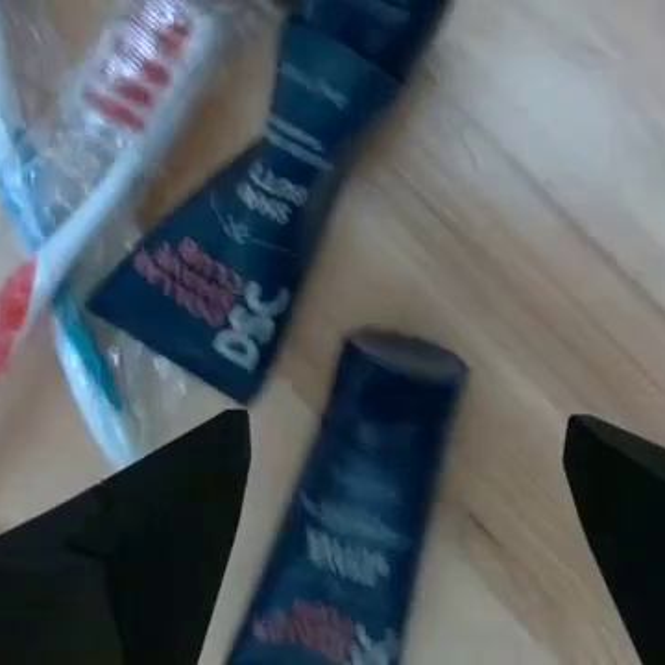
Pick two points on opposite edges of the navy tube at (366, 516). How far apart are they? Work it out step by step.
True size ≈ 2.9 cm
Edge pixels: (297, 491), (422, 537)
Size in the image = √((422 - 297)² + (537 - 491)²) = 133 px
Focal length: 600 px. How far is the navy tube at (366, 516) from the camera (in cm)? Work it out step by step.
Depth = focal length · true size / size in the image = 600 · 2.9 / 133 = 13.1 cm
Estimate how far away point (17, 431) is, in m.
0.161
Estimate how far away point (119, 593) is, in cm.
6.1
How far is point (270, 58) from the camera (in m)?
0.141
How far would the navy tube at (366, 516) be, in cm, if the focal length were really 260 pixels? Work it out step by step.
Depth = focal length · true size / size in the image = 260 · 2.9 / 133 = 5.7 cm
